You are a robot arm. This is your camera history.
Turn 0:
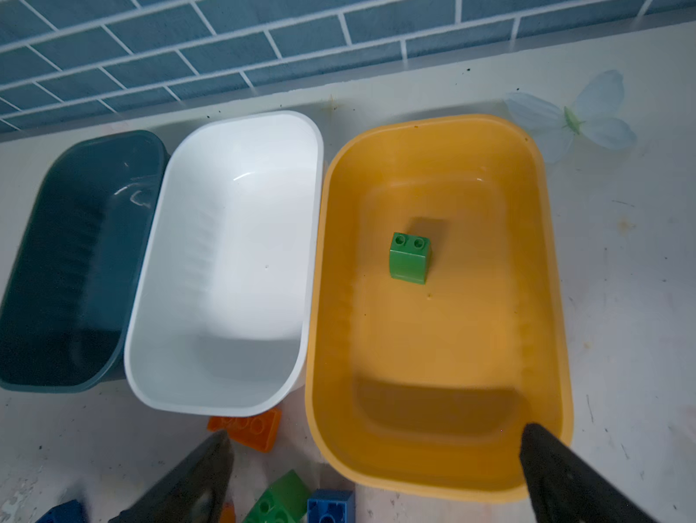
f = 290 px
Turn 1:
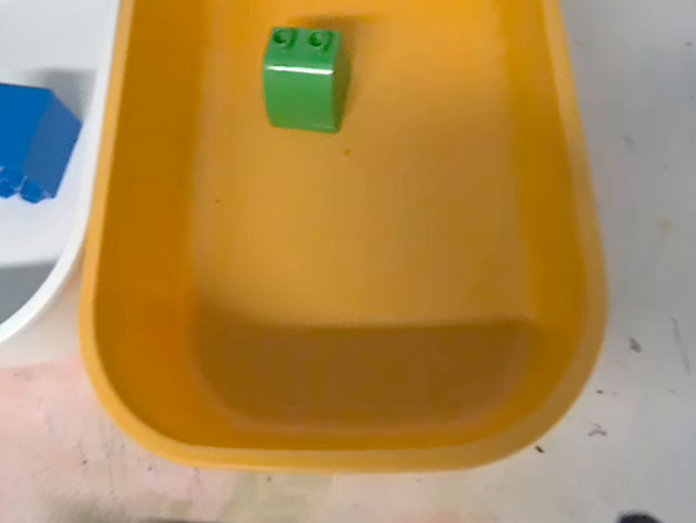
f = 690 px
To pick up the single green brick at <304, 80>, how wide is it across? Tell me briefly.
I'd estimate 1.4 inches.
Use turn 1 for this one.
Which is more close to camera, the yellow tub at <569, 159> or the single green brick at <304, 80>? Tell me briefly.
The yellow tub is closer to the camera.
